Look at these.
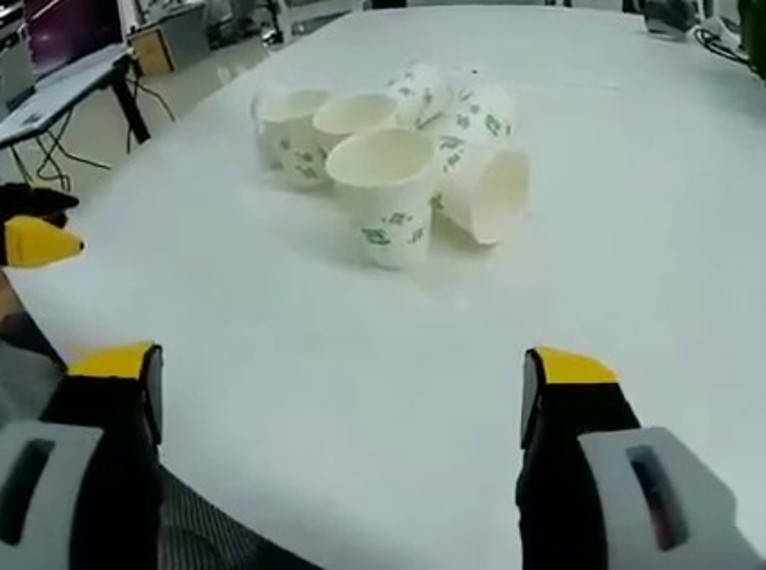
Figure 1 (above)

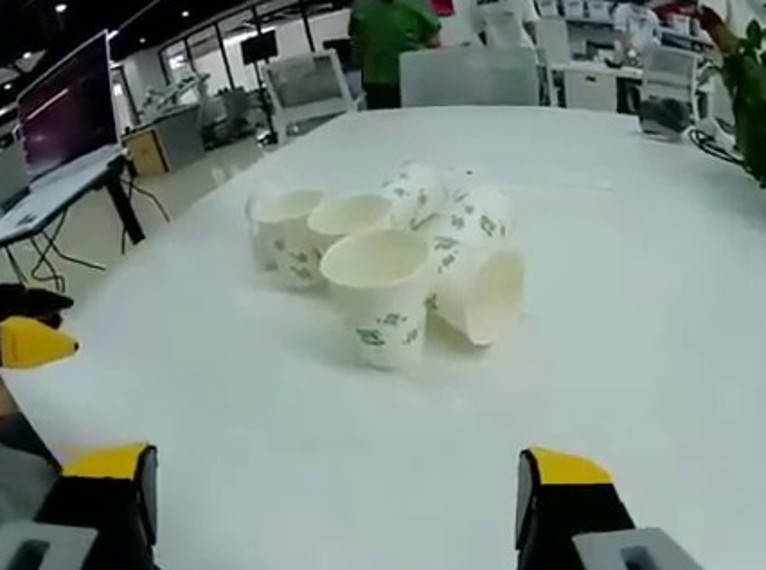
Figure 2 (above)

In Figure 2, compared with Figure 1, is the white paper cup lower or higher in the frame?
lower
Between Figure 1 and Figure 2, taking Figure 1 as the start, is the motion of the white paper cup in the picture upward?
no
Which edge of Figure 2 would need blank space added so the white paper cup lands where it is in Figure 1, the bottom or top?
bottom
